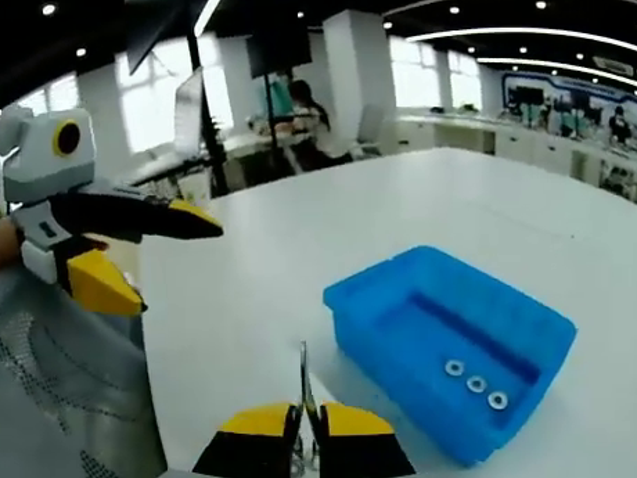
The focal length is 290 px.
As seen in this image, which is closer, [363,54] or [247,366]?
[247,366]

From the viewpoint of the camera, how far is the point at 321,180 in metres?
0.741

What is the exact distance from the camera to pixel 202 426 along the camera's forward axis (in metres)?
0.168

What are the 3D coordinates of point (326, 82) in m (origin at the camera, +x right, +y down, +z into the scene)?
(0.151, -2.598, 4.355)

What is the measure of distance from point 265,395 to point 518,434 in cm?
19.0

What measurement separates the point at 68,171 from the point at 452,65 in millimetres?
6653

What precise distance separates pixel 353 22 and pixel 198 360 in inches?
171.64

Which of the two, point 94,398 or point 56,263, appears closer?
point 56,263

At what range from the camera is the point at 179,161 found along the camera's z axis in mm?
723

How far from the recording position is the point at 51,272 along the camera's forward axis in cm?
11.3

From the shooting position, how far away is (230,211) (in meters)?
0.604

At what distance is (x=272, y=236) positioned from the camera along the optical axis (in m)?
0.458

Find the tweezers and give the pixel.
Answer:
(303, 385)

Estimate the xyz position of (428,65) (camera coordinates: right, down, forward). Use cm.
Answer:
(217.7, -343.0, 473.5)

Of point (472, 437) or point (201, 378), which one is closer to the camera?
point (472, 437)

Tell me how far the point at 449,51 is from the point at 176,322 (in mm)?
6683

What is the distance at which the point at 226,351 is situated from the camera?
0.239 meters

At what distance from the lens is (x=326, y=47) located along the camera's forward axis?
13.667 ft
